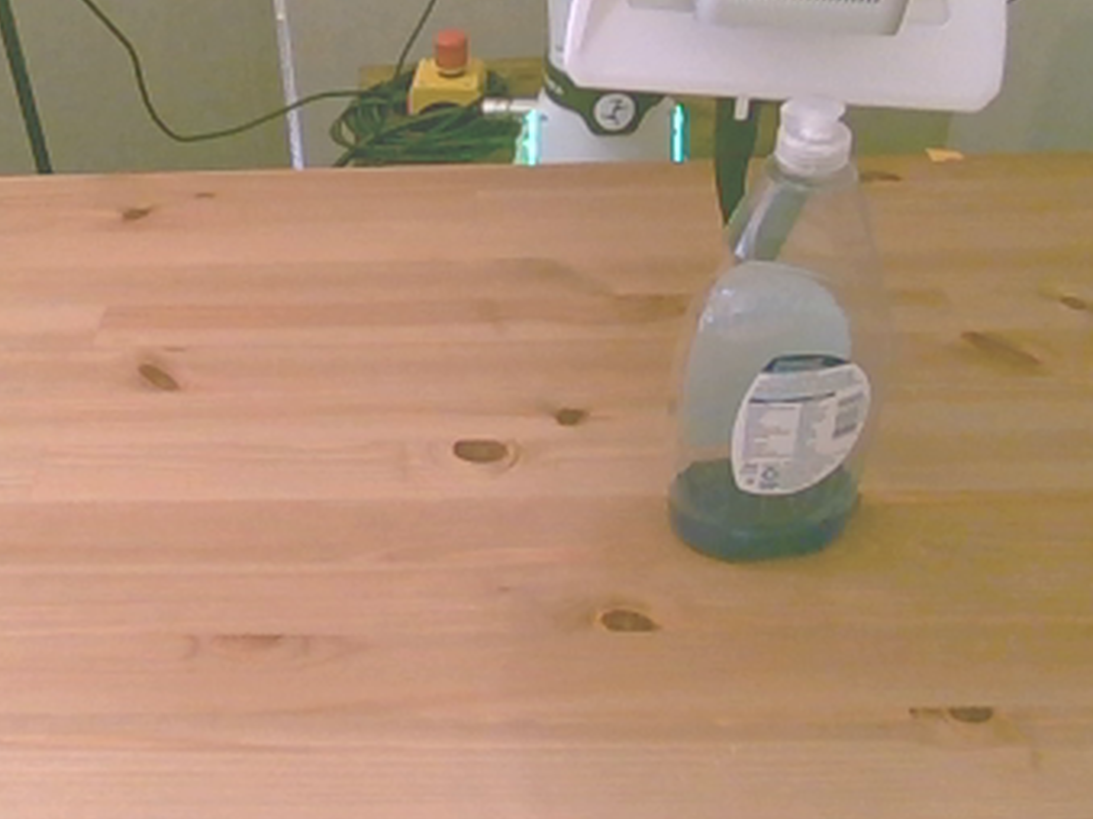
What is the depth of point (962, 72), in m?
0.569
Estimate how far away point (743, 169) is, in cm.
60.8
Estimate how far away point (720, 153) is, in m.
0.607
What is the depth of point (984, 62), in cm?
56.6
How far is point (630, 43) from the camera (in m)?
0.589
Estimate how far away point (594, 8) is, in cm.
58.4
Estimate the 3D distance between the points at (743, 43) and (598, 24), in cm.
6.7
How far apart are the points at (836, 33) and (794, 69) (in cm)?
2.4
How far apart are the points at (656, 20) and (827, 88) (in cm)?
8.4
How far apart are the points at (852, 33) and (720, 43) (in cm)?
5.8
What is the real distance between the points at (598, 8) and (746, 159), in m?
0.103
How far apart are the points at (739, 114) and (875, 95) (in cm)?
6.1
